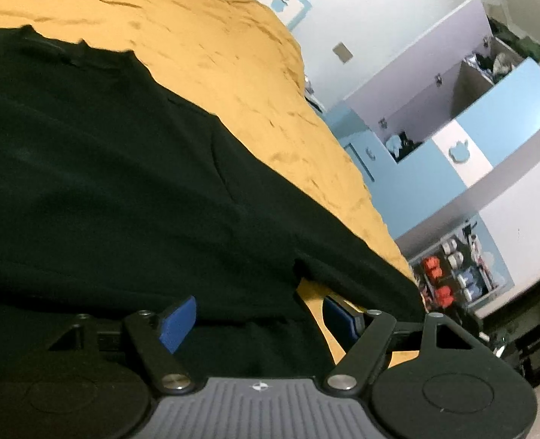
Next, the distance between point (277, 82) and point (333, 118). (in cm) Reply in plain English.

Straight line: 121.9 centimeters.

Not the pixel distance, the real one: how far is point (262, 122) from point (417, 32), in cm? Reply in plain English.

Close to 198.3 centimeters.

Give the range difference of point (462, 269) relative to point (245, 260). (in cm) Reply in plain English.

About 125.5 centimeters further away.

Need the farther of point (333, 118) and point (110, 103) from the camera. Reply in plain English.

Point (333, 118) lies farther out.

Is the separation between point (277, 82) and the camera under 60 centimeters? (yes/no)

No.

